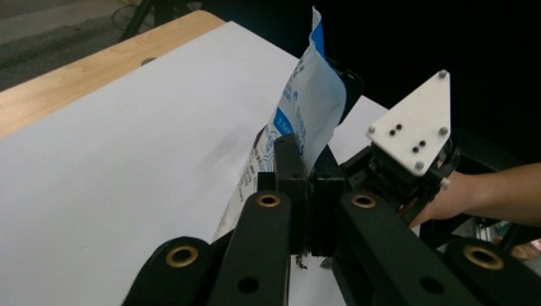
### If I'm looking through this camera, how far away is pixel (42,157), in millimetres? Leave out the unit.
307

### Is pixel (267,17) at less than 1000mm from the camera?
yes

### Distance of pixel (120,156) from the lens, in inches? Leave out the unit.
13.3

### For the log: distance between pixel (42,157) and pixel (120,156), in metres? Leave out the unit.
0.078

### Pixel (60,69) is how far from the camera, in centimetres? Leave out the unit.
42.1

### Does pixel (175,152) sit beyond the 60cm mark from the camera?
no

